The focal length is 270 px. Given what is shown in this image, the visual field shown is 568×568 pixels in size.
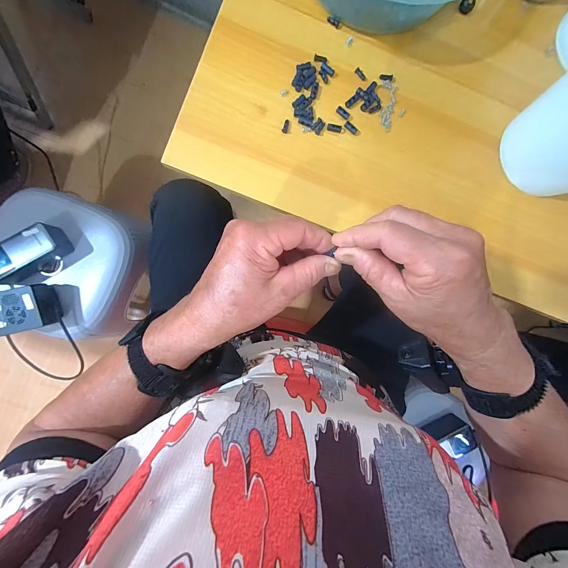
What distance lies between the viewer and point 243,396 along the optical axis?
0.673 feet

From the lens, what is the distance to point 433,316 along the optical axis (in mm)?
168

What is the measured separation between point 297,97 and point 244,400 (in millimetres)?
352

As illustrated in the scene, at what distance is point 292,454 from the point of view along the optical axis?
16.7 cm

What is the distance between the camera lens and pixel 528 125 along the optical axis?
317mm

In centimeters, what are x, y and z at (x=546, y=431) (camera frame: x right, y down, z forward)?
(20.8, 11.6, 21.1)

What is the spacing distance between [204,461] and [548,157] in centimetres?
44.1

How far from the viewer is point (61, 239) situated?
49.0 centimetres

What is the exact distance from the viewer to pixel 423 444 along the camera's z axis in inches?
7.37

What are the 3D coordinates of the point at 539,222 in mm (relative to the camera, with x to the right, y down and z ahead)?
(342, -83, 357)

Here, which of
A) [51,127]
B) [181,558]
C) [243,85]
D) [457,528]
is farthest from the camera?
[51,127]

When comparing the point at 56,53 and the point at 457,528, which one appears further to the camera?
the point at 56,53

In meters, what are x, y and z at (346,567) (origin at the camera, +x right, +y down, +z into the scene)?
(0.030, 0.134, 0.126)

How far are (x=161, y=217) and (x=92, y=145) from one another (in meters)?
0.654

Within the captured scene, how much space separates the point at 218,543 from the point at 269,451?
0.160 feet

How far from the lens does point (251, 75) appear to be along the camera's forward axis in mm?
331

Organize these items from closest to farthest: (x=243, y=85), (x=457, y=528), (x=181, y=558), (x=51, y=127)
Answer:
1. (x=181, y=558)
2. (x=457, y=528)
3. (x=243, y=85)
4. (x=51, y=127)

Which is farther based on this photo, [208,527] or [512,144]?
[512,144]

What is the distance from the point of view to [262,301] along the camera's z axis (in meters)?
0.183

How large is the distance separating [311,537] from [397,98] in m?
0.447

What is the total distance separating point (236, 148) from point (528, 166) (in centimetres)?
35.3

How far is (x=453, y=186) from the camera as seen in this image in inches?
14.02

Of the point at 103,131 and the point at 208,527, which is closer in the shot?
the point at 208,527
